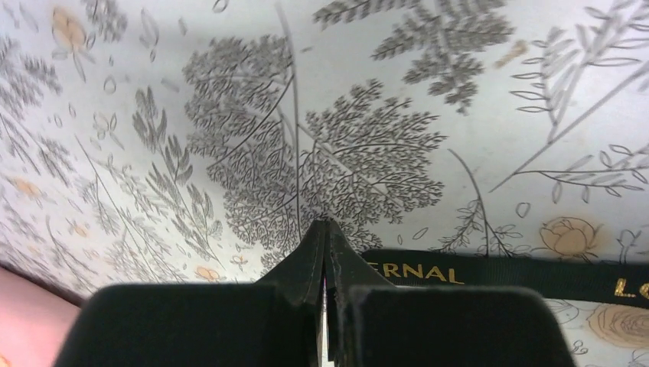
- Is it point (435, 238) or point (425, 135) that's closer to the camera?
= point (425, 135)
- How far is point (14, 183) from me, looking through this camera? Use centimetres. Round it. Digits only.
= 22
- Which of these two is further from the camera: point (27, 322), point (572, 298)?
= point (27, 322)
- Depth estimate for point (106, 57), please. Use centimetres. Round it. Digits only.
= 13
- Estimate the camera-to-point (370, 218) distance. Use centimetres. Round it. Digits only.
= 14
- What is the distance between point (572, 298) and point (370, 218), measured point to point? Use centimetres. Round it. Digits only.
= 9
